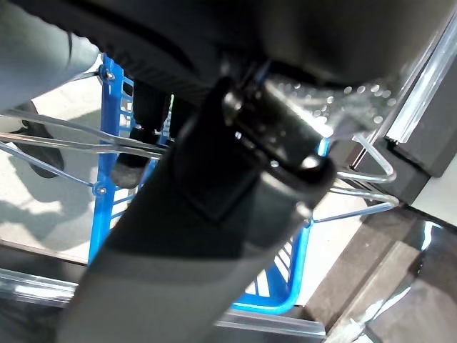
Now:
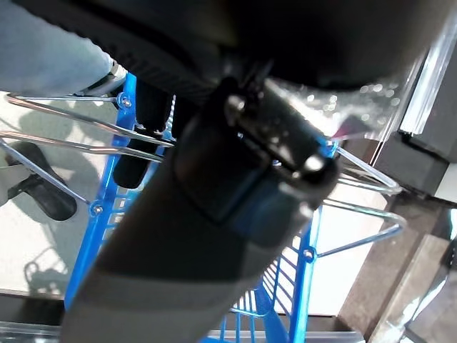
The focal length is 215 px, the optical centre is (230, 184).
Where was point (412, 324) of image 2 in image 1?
[372, 322]
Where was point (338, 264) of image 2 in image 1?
[311, 258]
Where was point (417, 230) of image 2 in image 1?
[390, 236]
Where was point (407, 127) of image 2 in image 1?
[393, 135]
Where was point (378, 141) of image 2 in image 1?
[362, 147]
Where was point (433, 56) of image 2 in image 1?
[430, 69]
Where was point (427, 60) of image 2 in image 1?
[424, 72]
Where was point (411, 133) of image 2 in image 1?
[396, 142]
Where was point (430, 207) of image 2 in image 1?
[406, 216]
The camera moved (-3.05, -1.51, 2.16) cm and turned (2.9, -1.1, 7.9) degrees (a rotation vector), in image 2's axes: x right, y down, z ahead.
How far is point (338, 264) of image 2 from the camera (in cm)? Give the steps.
Match in image 1: (311, 258)
Lens distortion: small
Without the rotation = (311, 258) rotated by (-2.9, 1.1, -7.9) degrees = (328, 258)
Disparity in x = 328 - 338 = -10 px
Pixels from centre = 328 - 230 = 98 px
Depth = (focal length * move right - pixels from centre * move ahead) / disparity = (215 * (-3.05) - 98 * 2.16) / (-10) = (-655.75 - 211.68) / (-10) = -867.43 / (-10) = 86.7 cm
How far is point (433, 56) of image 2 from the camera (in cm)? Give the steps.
Match in image 1: (430, 69)
Lens distortion: too large to triangulate
Estimated depth ~ 53.4 cm
